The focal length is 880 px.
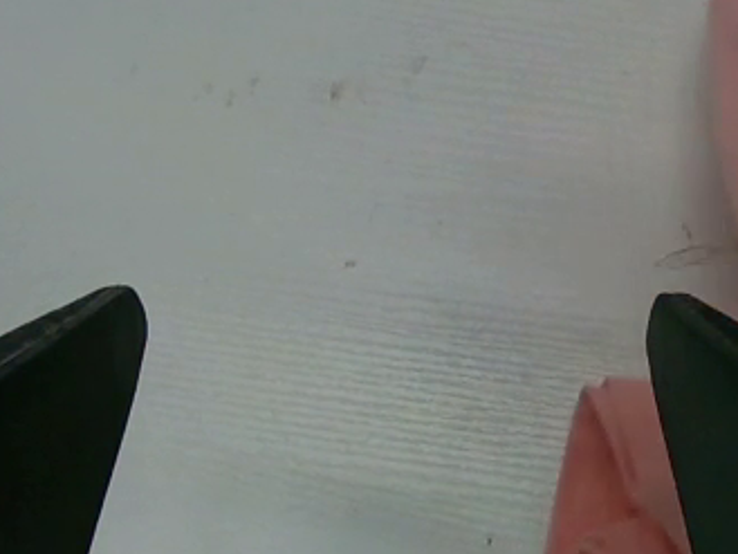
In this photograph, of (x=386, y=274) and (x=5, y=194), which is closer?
(x=386, y=274)

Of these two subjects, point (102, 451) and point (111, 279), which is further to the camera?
point (111, 279)

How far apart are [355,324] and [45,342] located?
0.531 ft

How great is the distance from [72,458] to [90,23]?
241 mm

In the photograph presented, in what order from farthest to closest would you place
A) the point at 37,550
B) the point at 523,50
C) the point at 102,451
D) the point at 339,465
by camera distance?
the point at 523,50, the point at 339,465, the point at 102,451, the point at 37,550

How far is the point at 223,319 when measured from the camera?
284mm

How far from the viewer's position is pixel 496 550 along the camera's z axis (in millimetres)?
249

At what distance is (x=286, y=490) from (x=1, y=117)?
6.74 inches

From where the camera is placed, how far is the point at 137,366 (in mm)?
157

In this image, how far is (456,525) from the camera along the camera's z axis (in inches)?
9.97

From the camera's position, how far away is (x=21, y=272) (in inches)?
11.82

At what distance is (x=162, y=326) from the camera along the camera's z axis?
0.286m

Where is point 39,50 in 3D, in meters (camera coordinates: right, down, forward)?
(-0.122, -0.084, 0.326)

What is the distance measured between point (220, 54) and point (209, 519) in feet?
0.516

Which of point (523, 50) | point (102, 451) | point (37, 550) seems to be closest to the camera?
point (37, 550)

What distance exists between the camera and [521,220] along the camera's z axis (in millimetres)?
276

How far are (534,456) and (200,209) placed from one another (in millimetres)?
134

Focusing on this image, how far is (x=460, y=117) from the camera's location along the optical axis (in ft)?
0.951

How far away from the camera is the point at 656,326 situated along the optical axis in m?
0.145

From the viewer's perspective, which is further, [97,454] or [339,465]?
[339,465]

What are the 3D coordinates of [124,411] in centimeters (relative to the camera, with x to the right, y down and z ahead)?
(-4.0, 2.2, 15.0)

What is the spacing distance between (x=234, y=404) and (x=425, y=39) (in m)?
0.138

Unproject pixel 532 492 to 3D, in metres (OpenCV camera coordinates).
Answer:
(0.047, 0.061, 0.252)
